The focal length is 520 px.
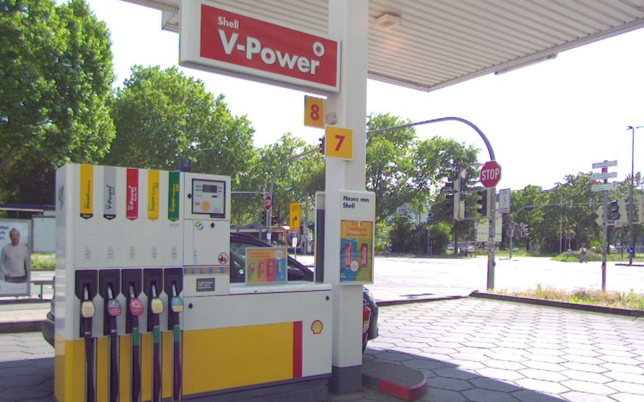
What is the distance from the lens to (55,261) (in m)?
3.38

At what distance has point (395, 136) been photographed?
7188cm

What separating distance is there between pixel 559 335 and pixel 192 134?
50.9m

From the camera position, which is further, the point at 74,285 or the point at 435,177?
the point at 435,177

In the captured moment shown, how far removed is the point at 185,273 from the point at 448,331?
5845 mm

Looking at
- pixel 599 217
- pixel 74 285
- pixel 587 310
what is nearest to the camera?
pixel 74 285

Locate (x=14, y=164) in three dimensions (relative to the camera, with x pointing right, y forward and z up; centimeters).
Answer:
(-2352, 3787, 278)

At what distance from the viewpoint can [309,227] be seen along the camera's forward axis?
16.9 feet

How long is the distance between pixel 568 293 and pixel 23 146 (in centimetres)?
3907

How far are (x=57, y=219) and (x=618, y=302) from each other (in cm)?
1232

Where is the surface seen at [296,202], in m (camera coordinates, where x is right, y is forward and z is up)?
(-0.93, 18.01, -0.07)

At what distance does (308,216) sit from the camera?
17.0 ft

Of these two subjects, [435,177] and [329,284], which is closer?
[329,284]

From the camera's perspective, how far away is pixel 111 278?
3551 millimetres

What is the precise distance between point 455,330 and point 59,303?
687cm

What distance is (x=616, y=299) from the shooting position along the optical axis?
12983 millimetres

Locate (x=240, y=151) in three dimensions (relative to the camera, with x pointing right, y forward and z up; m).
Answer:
(-9.25, 57.87, 5.30)

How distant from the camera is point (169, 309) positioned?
3.72 m

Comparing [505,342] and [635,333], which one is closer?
[505,342]

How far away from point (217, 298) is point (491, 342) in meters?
5.04

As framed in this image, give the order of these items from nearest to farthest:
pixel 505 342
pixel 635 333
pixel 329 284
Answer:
pixel 329 284 < pixel 505 342 < pixel 635 333

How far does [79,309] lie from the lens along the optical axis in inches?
131

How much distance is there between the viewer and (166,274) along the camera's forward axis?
12.5ft
